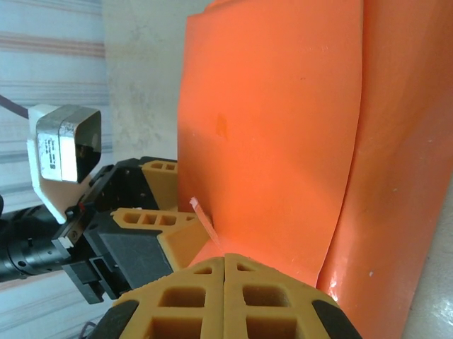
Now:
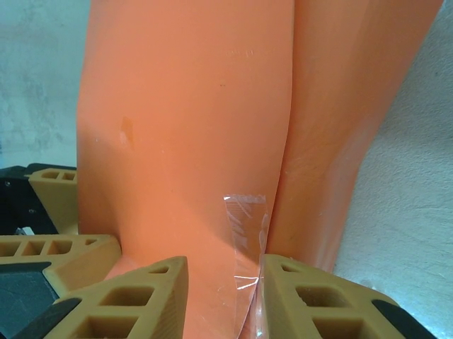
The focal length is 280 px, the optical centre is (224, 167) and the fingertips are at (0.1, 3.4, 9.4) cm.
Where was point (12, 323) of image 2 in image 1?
[135, 275]
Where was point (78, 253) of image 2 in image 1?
[181, 226]
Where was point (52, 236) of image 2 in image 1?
[161, 212]
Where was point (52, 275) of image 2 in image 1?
[163, 240]
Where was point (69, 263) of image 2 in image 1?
[175, 233]
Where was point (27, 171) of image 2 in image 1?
[141, 162]
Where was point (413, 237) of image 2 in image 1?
out of view
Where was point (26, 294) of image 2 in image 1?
[145, 253]
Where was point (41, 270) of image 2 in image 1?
[155, 235]
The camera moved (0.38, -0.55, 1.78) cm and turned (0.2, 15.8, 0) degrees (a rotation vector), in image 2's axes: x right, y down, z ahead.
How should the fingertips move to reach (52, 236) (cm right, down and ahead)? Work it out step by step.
In image 1: (161, 212)
Lens distortion: small, but the shift is too small to rely on once the turn is undone
Depth ≈ 14.8 cm
Right of the camera ≈ -9.3 cm
Down from the camera ≈ 3.7 cm
From the fingertips = (right, down, depth) - fingertips = (-9.3, 3.7, 14.8) - (0.1, 3.4, 9.4) = (-9.4, 0.3, 5.4) cm
Between the fingers? no
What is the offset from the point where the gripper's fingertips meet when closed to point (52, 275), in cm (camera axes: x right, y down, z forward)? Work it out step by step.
In image 1: (163, 240)
Lens distortion: too large to triangulate
Depth ≈ 12.9 cm
Right of the camera = (x - centre x) × depth / focal length = (52 - 224) × 12.9 / 280 = -7.9 cm
Down from the camera = (y - centre y) × depth / focal length = (275 - 167) × 12.9 / 280 = 5.0 cm
From the fingertips = (right, down, depth) - fingertips = (-7.9, 5.0, 12.9) - (0.1, 3.4, 9.4) = (-8.0, 1.6, 3.5) cm
Between the fingers? no
